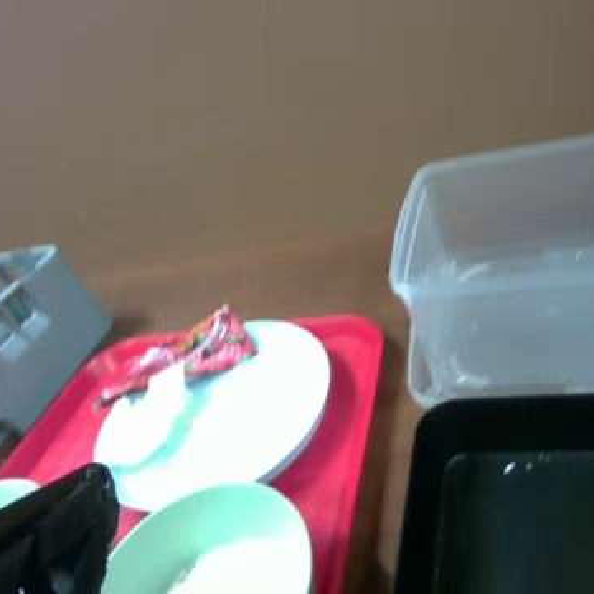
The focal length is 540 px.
end effector lateral offset to the white plate at (248, 421)	left: 9.5 centimetres
end effector lateral offset to the green bowl at (236, 525)	left: 7.8 centimetres
the green bowl at (236, 525) vertical displacement from gripper boresight, wrist camera	down: 17.2 centimetres
gripper approach distance the white plate at (248, 421)	25.5 centimetres
